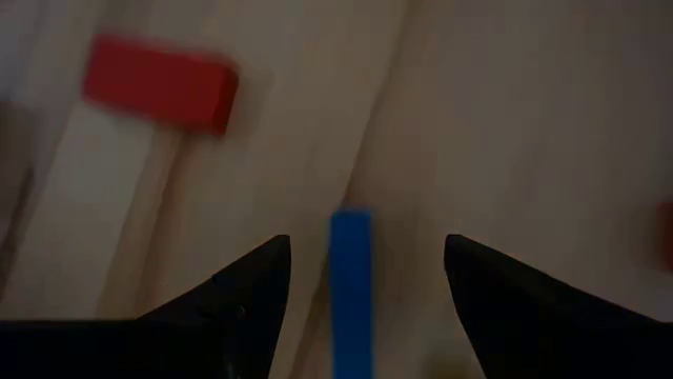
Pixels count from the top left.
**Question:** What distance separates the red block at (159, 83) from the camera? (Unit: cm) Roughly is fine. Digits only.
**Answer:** 14

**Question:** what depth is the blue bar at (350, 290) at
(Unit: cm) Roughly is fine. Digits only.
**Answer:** 14

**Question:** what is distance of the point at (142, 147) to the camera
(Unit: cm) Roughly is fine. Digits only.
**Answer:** 16

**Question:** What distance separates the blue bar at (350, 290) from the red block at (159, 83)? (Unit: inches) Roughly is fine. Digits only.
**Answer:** 5

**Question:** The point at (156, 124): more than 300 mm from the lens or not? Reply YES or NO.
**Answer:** NO

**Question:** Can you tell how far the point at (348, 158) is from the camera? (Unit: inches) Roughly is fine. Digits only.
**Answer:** 6

